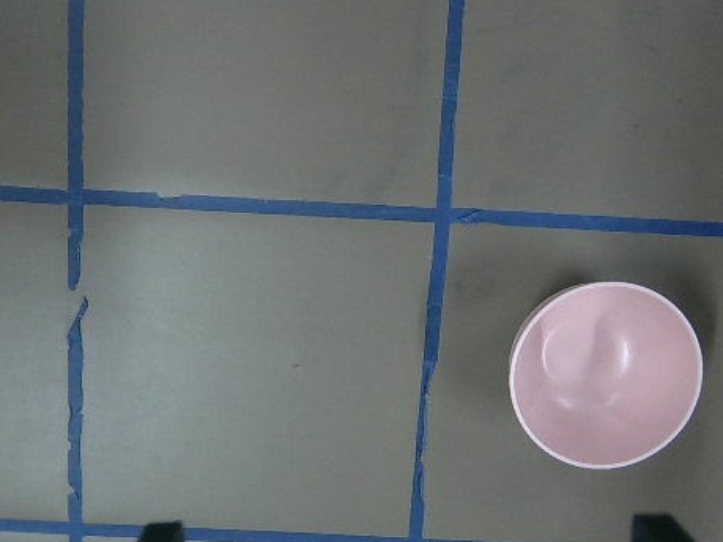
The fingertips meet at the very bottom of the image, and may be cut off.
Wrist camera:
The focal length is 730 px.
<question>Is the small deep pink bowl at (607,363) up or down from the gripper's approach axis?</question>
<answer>Down.</answer>
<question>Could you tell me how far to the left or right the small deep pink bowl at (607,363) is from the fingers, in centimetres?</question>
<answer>15.9cm right.</answer>
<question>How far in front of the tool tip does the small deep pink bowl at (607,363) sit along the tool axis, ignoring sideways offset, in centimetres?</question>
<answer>Around 33.2cm.</answer>
